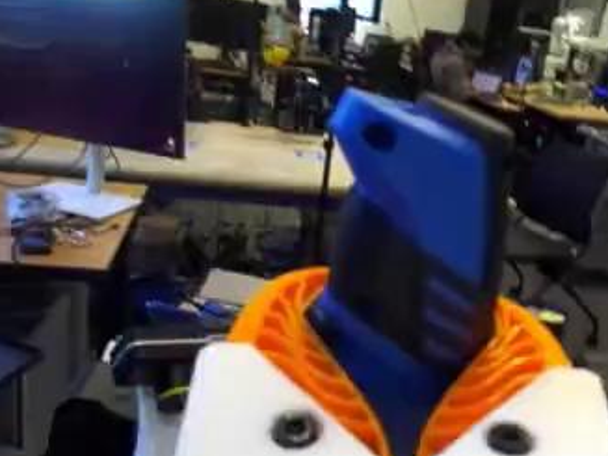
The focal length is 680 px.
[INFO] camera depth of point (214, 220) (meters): 2.85
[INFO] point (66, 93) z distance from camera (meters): 1.61
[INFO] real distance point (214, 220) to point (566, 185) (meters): 1.50
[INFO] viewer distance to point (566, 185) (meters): 2.83
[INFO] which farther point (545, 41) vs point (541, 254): point (545, 41)
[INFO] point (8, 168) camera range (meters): 1.79
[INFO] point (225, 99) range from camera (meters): 3.66
